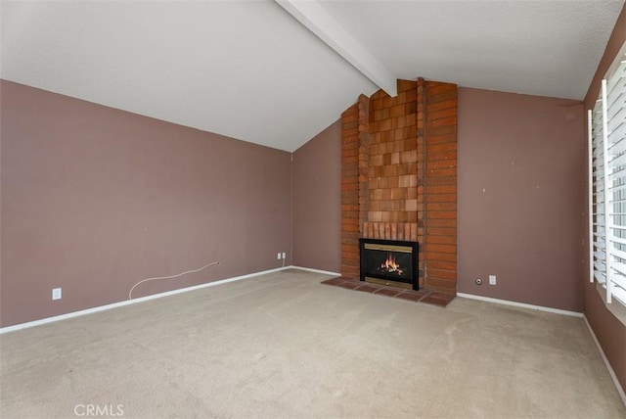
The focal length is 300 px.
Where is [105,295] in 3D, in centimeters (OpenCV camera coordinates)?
(-241, 99, 343)

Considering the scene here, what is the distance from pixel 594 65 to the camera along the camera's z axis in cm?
249

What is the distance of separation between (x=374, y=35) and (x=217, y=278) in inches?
154

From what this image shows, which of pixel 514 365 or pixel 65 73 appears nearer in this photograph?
pixel 514 365

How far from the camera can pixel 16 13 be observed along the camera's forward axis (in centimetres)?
221

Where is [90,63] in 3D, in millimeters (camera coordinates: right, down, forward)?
(-2110, -1386, 2809)

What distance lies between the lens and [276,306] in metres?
3.51

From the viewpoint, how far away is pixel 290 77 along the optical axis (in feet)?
12.6

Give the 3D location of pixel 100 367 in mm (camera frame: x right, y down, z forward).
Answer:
(-1535, 1139, 2137)

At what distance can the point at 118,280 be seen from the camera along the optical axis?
3.55 metres

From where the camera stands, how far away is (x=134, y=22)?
99.2 inches

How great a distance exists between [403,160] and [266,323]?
3.10 meters

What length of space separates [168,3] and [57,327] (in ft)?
10.3

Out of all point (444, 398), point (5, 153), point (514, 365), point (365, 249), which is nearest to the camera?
point (444, 398)

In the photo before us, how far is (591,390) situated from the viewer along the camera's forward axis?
188 cm

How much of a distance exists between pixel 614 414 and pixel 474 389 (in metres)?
0.70

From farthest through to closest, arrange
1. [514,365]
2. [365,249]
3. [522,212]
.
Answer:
1. [365,249]
2. [522,212]
3. [514,365]

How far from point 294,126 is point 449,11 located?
3114 mm

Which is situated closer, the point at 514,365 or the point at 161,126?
the point at 514,365

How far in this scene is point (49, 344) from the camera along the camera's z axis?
2.52 meters

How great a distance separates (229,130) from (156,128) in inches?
41.7

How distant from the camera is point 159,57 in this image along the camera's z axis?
2.96 m
